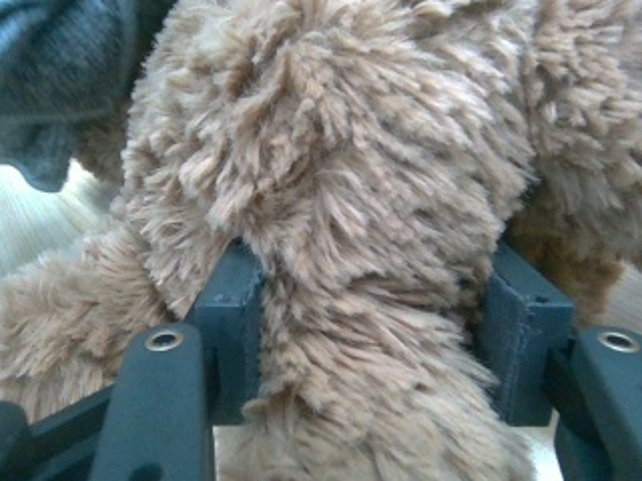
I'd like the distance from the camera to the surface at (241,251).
Around 0.085 m
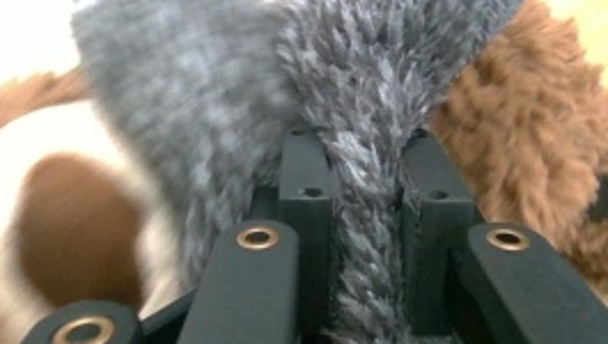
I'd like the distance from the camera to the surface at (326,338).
Around 0.088 m
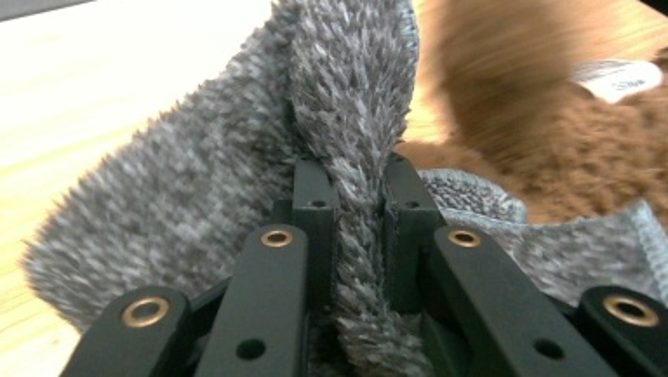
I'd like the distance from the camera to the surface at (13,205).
Around 0.228 m
